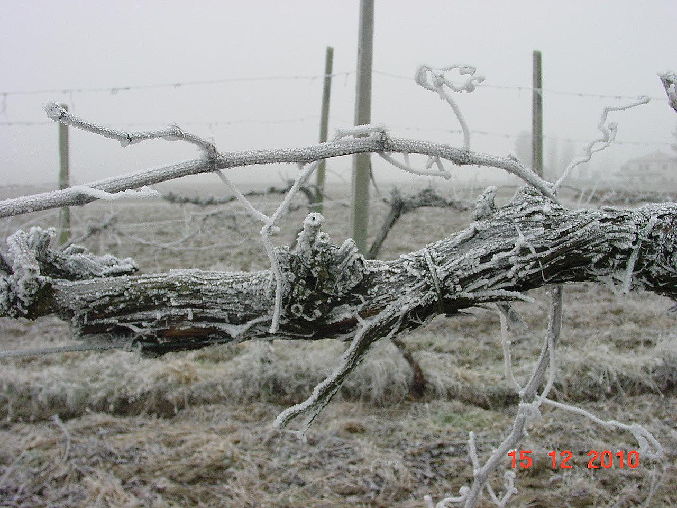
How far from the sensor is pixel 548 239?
894mm

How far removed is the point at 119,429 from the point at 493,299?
2421 millimetres

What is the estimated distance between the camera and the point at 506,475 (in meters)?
1.19

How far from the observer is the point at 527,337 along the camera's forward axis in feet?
11.3

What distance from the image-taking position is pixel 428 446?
249 centimetres

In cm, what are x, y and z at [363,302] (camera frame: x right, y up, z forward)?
(4, -9, 90)

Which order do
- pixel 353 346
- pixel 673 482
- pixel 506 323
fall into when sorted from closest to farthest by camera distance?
pixel 353 346 < pixel 506 323 < pixel 673 482

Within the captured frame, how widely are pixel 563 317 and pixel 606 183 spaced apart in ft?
4.04

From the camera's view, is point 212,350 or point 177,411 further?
point 212,350

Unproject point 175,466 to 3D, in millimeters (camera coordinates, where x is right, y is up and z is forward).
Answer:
(-746, -973, 2361)

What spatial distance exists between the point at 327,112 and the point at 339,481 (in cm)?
220

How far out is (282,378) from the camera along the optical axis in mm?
3029

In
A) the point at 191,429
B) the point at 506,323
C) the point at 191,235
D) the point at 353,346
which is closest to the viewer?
the point at 353,346

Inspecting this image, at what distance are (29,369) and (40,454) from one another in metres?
0.94

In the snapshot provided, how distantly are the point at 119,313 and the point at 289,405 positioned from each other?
6.90 ft

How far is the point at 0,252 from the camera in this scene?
929mm

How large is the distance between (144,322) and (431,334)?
2.88 m

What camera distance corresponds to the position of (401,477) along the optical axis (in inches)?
89.1

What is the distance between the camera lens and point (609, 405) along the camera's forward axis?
2.78m

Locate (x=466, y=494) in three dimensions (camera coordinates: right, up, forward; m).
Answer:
(0.28, -0.52, 1.12)

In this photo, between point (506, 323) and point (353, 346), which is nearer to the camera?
point (353, 346)

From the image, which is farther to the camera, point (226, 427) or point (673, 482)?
point (226, 427)

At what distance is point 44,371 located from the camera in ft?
10.1
